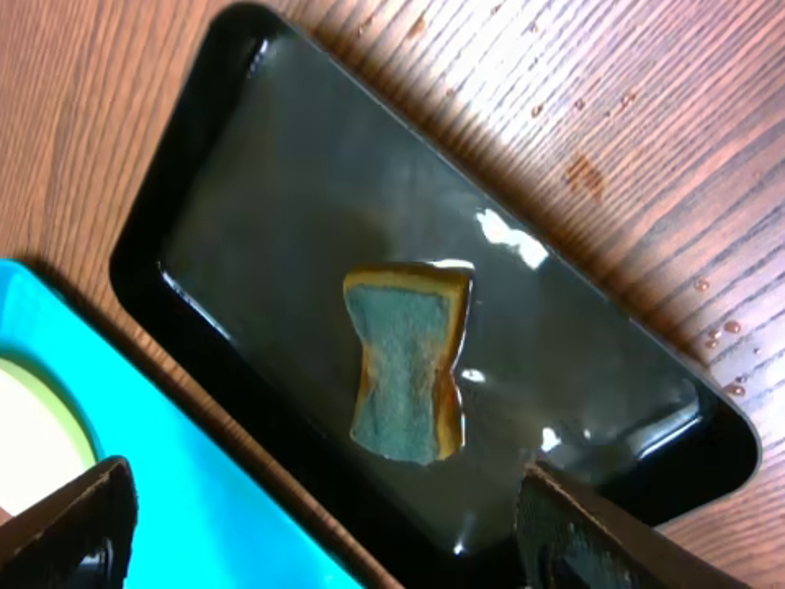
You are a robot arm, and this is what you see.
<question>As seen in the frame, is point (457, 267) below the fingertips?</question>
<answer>no</answer>
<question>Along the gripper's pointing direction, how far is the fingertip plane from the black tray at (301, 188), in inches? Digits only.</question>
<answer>7.7</answer>
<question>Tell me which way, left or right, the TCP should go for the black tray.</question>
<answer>left</answer>
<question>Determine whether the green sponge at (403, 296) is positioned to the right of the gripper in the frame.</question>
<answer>yes</answer>
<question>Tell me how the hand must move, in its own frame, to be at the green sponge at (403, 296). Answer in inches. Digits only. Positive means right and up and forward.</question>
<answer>[1.3, -1.1, 5.6]</answer>
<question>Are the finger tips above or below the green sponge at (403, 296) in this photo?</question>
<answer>below</answer>
